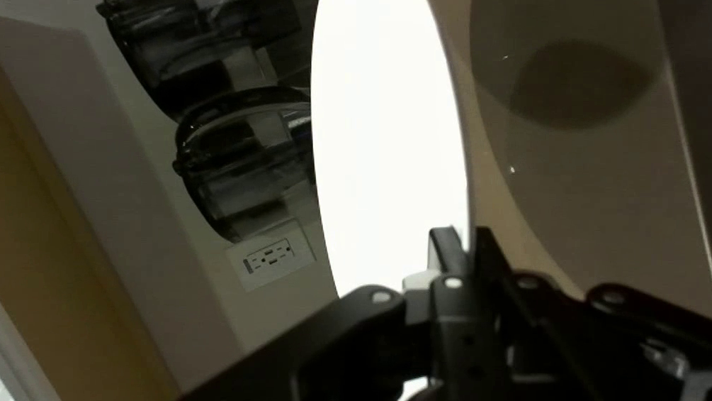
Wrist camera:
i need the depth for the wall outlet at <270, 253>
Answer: 82.9 cm
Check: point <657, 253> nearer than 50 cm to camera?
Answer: Yes
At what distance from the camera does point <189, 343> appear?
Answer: 82.9 cm
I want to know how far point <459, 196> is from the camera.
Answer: 16.6 cm
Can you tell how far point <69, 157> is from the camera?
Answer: 75.7 cm
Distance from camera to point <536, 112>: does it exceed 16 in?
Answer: No
